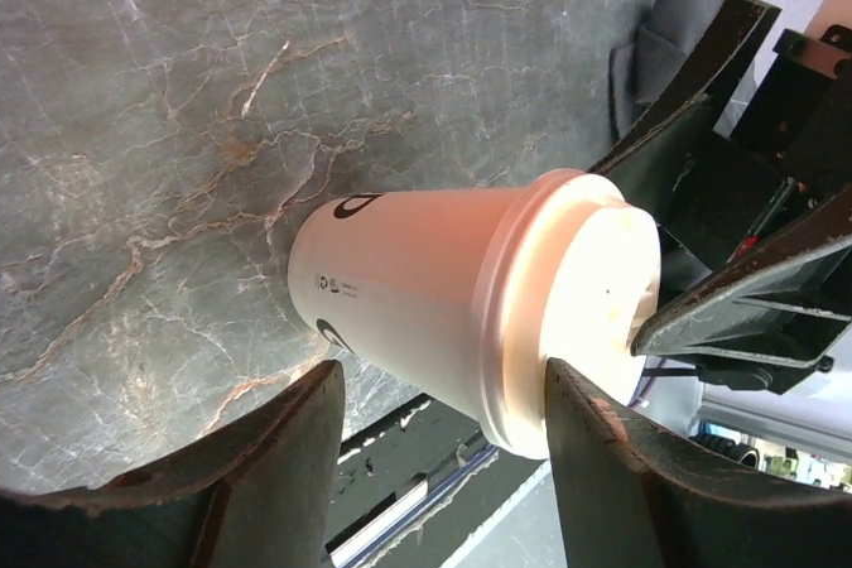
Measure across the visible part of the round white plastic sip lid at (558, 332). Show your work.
True size ≈ 8.2 cm
Opposite edges: (533, 456), (591, 176)
Apparent size = √((591 - 533)² + (456 - 176)²) = 286 px
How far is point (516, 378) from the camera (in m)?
0.142
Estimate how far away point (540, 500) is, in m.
0.433
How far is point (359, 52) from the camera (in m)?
0.221
